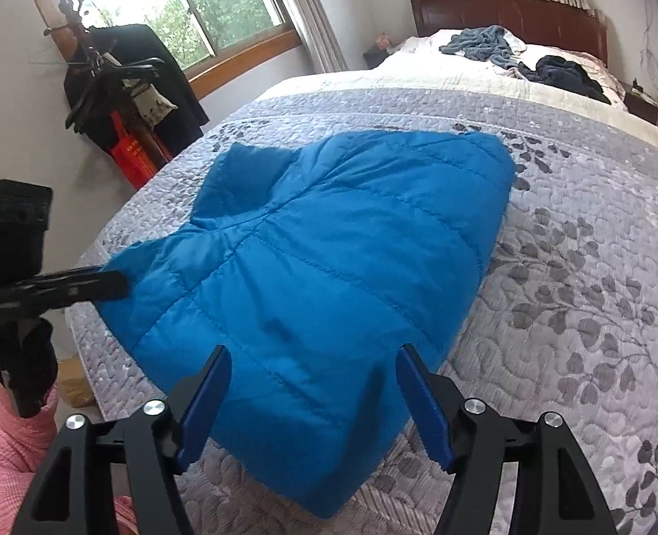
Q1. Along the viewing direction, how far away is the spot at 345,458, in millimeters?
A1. 118 millimeters or so.

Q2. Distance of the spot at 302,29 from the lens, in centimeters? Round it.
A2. I'd estimate 155 centimeters.

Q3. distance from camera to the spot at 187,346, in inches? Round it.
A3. Roughly 6 inches from the viewpoint.

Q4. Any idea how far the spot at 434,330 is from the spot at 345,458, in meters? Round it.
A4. I'd say 0.08 meters.

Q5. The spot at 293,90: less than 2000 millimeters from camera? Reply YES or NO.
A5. YES

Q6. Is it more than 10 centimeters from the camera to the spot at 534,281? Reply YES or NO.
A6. YES

